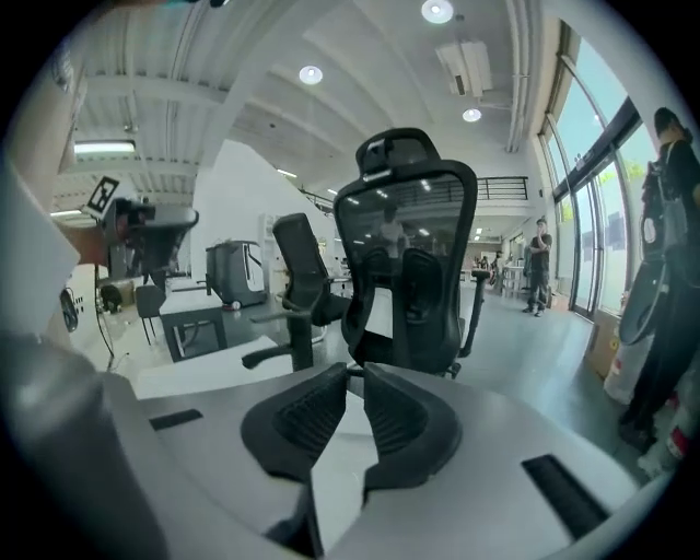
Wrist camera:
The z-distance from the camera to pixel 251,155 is 2.831 metres.
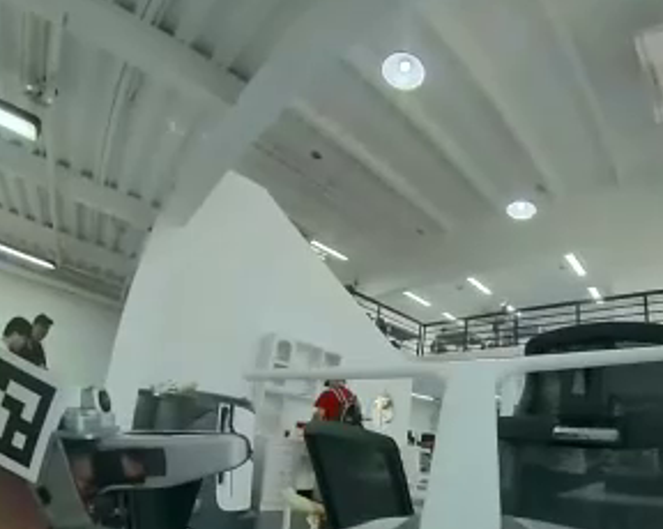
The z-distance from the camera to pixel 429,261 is 6.830 metres.
